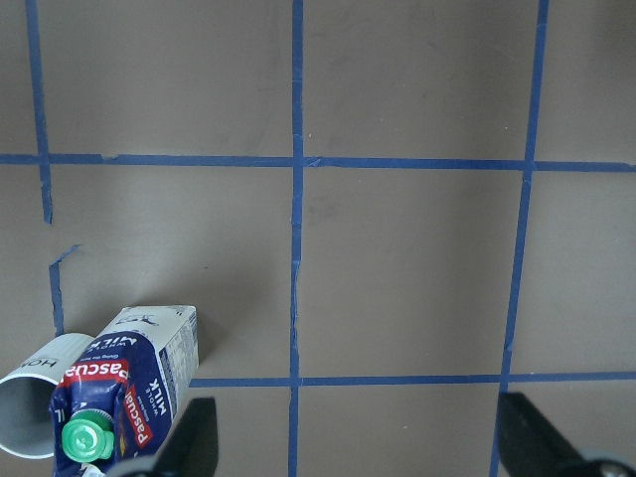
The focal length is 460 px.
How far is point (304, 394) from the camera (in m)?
0.505
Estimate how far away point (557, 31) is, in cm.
44.5
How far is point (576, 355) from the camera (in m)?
0.516
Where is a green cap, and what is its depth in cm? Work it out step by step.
Location: (86, 436)
Edges: (61, 441), (110, 431)
Apparent span = √((110 - 61)² + (441 - 431)²) = 50 px
Physical span ≈ 3.1 cm
Distance from the camera = focal length × physical span / apparent span = 460 × 3.1 / 50 = 28.5 cm
